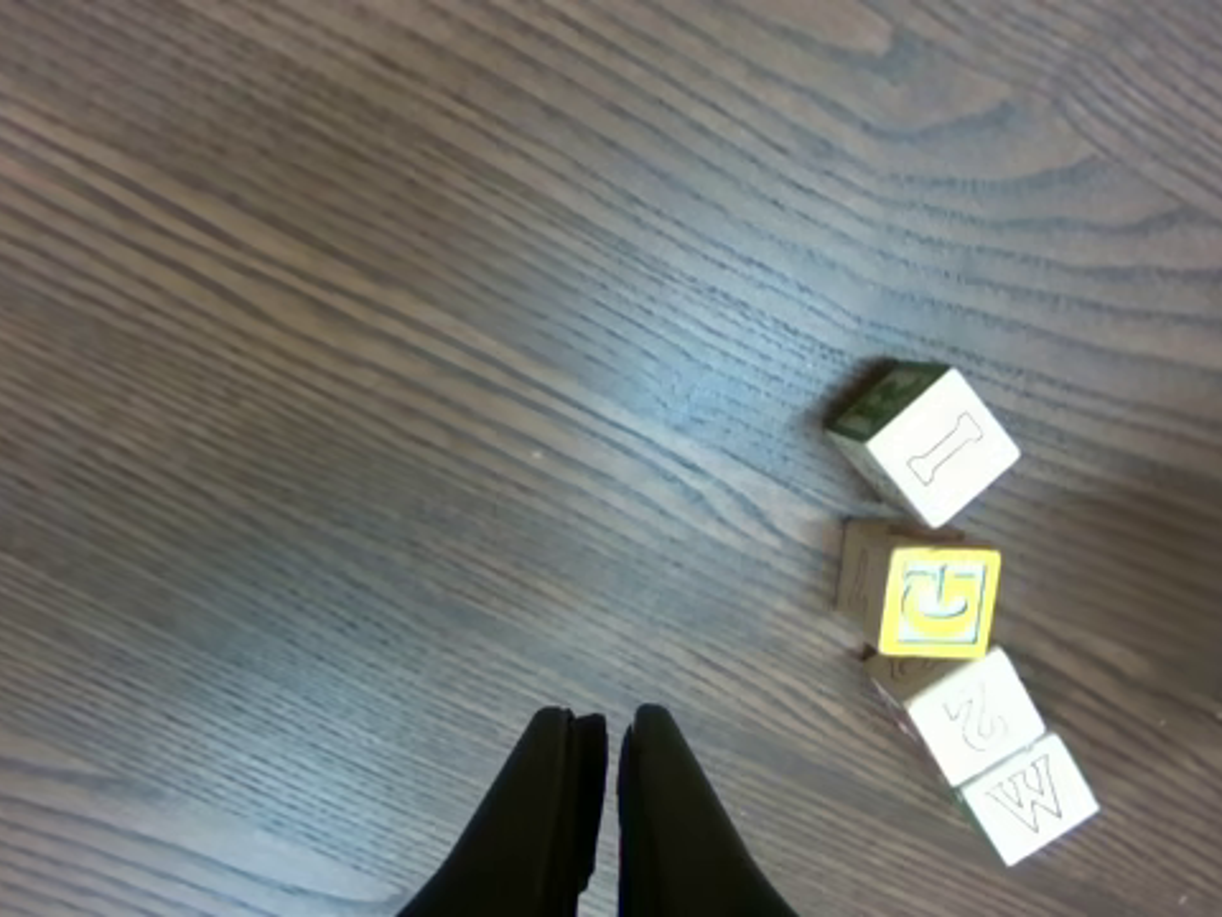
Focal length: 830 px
- 2.2 cm wide hole, the yellow-faced cube near [920, 576] pass or not
True or false?
- false
- The cream cube near [961, 701] and the yellow-faced cube near [920, 576]: distance? No need to be exact. Answer in a sentence.
- The actual distance between the cream cube near [961, 701] and the yellow-faced cube near [920, 576] is close to 4 cm.
- Find the distance between the yellow-faced cube near [920, 576] and the camera. No need to be exact. Answer in a sentence.
- The yellow-faced cube near [920, 576] is at a depth of 21 cm.
